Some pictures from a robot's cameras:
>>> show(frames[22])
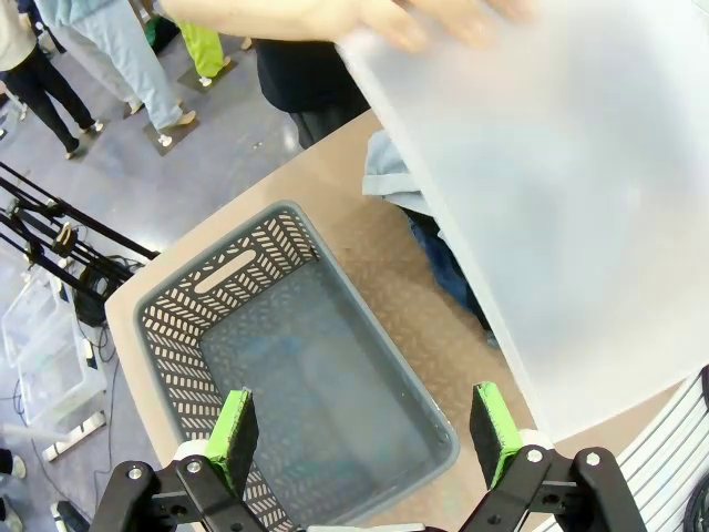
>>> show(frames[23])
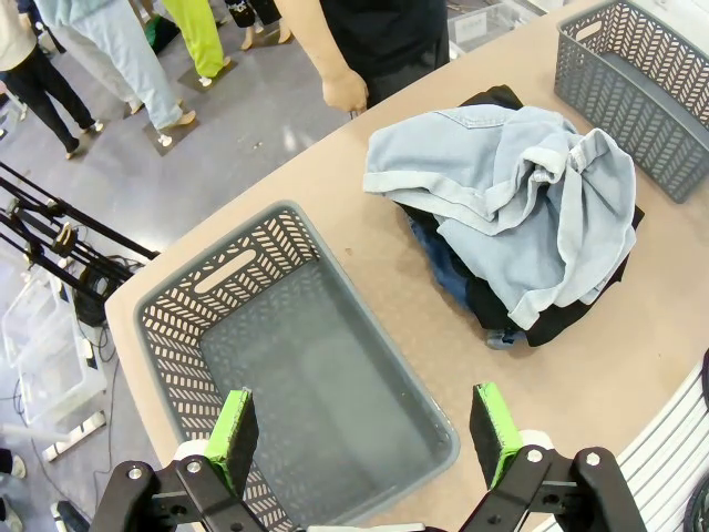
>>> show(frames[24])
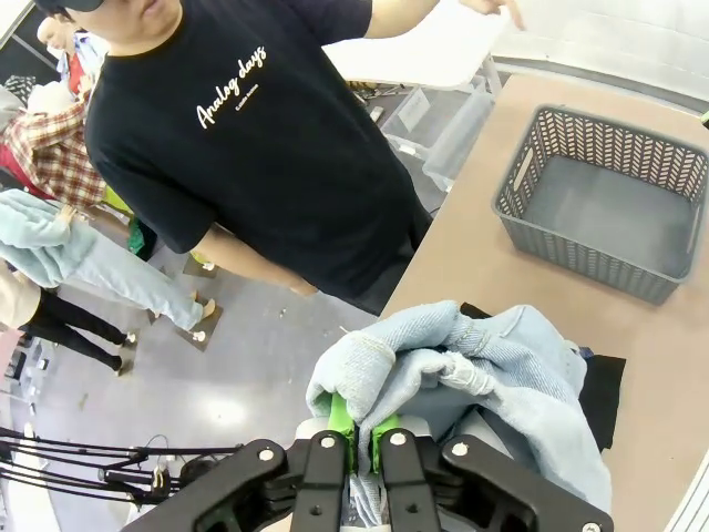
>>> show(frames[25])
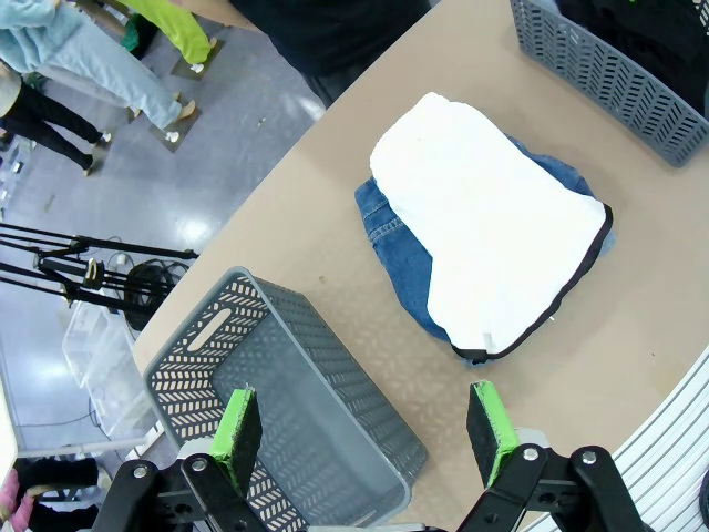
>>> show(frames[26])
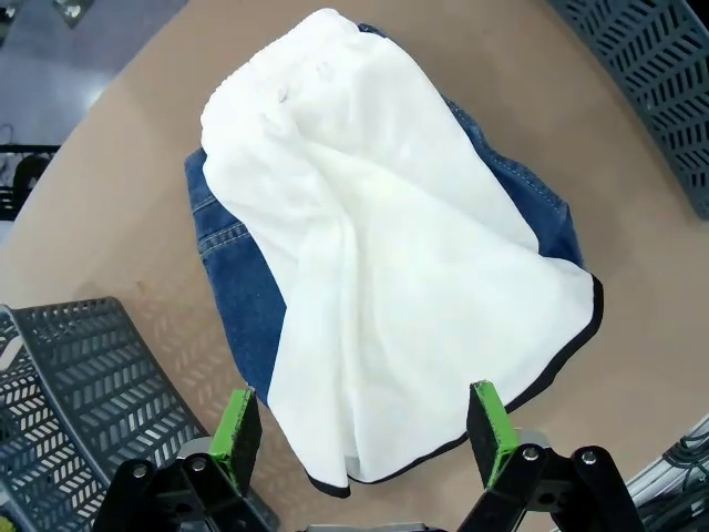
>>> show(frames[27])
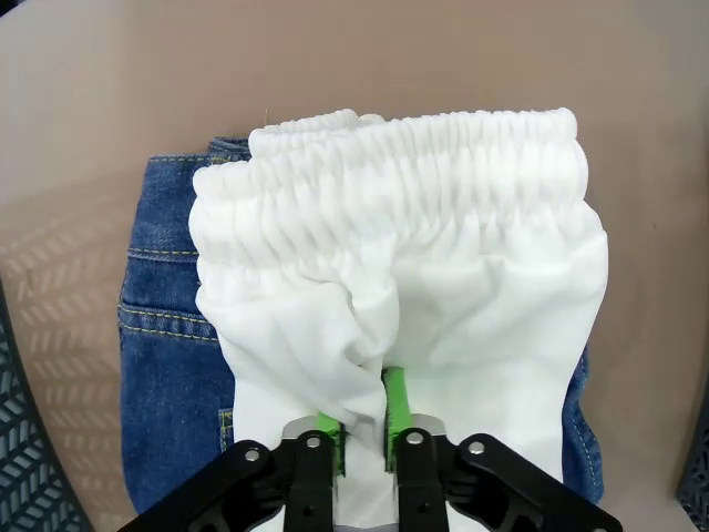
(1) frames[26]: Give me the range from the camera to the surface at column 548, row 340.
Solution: Approx. 203 millimeters
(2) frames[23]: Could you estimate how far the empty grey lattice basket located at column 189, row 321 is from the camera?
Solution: Approx. 475 millimeters
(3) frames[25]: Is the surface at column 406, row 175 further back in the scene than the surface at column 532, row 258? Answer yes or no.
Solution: Yes
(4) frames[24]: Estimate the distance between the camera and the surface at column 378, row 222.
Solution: Approx. 777 millimeters
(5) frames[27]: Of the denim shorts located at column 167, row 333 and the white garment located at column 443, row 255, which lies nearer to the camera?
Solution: The white garment
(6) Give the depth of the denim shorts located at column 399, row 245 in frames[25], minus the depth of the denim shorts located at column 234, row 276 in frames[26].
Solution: 184 millimeters
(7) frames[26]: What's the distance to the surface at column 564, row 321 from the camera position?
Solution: Approx. 202 millimeters
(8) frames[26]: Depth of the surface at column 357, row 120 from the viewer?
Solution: Approx. 217 millimeters
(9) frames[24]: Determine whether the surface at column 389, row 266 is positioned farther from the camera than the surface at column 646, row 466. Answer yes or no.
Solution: Yes
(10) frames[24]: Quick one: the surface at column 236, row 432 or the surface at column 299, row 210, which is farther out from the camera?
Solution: The surface at column 236, row 432
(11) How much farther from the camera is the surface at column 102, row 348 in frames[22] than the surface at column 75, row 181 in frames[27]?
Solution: 1392 millimeters
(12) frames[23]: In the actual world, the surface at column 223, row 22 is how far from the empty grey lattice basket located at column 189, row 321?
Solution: Approx. 2821 millimeters
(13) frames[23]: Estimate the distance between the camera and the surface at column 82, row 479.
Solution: Approx. 1324 millimeters
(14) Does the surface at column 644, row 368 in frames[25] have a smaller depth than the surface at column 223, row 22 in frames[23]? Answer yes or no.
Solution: Yes
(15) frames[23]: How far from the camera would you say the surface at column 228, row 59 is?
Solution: Approx. 2165 millimeters
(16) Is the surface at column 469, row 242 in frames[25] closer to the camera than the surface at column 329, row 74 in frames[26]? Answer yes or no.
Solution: No
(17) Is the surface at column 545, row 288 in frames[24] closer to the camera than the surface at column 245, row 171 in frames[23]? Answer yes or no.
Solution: Yes
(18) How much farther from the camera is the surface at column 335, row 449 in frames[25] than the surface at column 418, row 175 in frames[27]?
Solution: 360 millimeters
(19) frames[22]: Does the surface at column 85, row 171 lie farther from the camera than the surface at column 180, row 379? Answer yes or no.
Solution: Yes
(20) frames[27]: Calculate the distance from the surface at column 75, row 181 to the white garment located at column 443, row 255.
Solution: Approx. 188 millimeters
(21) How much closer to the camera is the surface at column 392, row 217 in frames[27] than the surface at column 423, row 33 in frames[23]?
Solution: 553 millimeters
